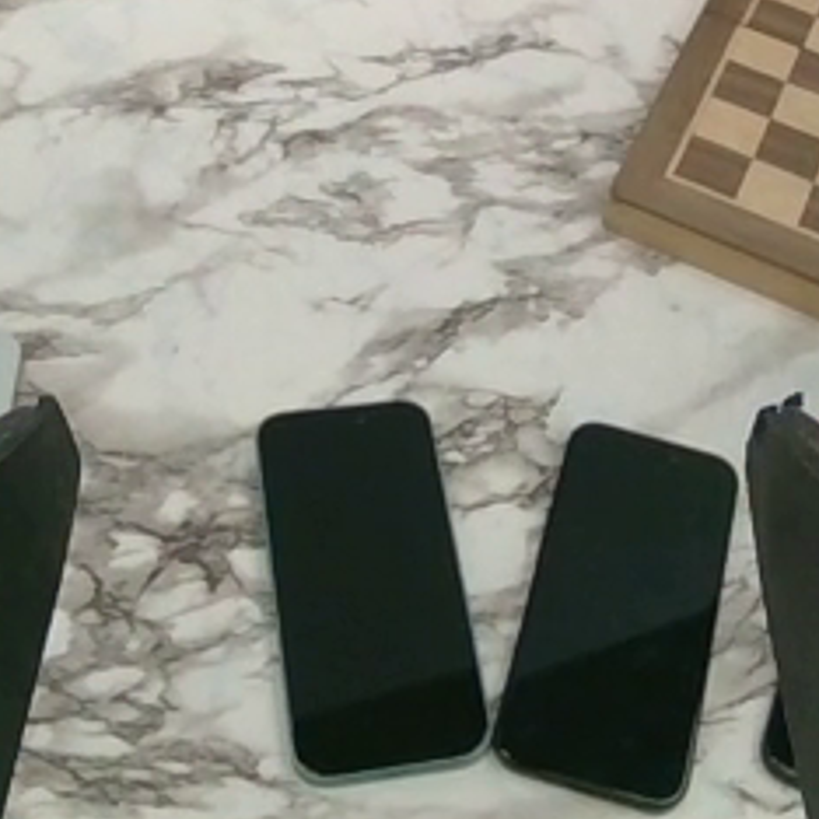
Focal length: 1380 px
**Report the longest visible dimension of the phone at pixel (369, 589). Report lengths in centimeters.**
I make the phone at pixel (369, 589) about 14.4 cm.

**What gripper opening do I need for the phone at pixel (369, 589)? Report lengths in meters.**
It's about 0.070 m across.

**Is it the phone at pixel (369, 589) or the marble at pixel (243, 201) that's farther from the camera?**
The marble is more distant.

